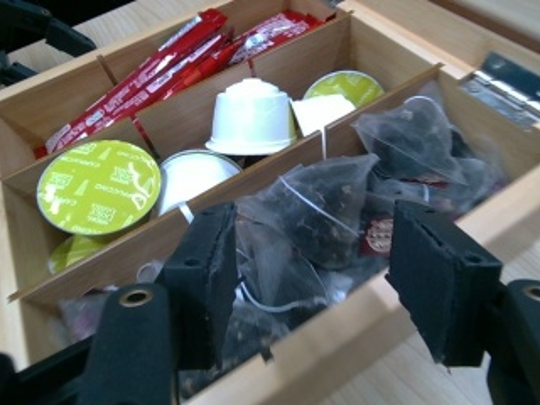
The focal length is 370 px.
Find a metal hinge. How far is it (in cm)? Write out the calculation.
Location: (523, 97)
Edges: (500, 112), (524, 69)
Apparent span = √((524 - 500)² + (112 - 69)²) = 49 px
Physical span ≈ 2.1 cm
Depth = focal length · physical span / apparent span = 370 · 2.1 / 49 = 15.9 cm
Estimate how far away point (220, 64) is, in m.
0.207
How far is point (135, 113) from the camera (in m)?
0.189
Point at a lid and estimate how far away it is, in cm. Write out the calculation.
Location: (100, 181)
Edges: (37, 188), (159, 188)
Apparent span = 159 - 37 = 122 px
Physical span ≈ 5.3 cm
Depth = focal length · physical span / apparent span = 370 · 5.3 / 122 = 16.1 cm
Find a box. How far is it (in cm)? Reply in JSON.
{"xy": [378, 39], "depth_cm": 20.4}
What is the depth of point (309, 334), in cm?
11.3
